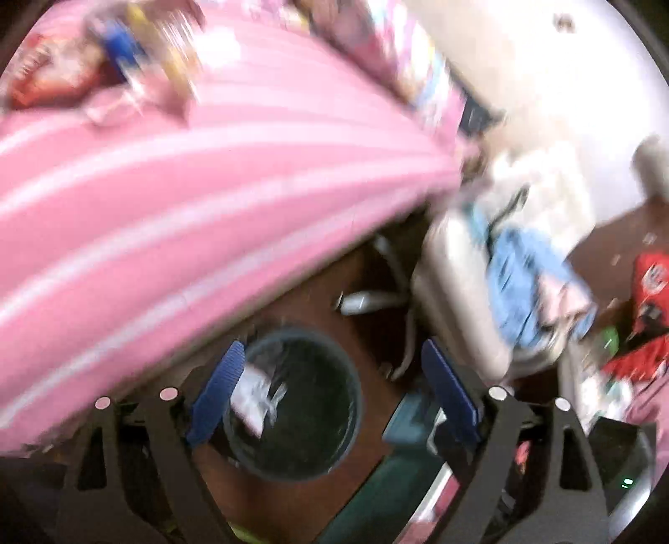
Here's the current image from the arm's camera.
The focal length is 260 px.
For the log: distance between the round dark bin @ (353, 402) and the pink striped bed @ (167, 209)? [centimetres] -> 44.4 centimetres.
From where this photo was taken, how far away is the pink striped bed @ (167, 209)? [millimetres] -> 157 millimetres.
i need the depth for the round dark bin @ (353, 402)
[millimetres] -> 447 millimetres.
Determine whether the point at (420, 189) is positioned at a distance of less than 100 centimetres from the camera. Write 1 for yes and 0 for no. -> 1
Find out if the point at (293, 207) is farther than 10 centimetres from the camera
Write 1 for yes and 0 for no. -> 1
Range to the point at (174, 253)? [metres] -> 0.165 metres.
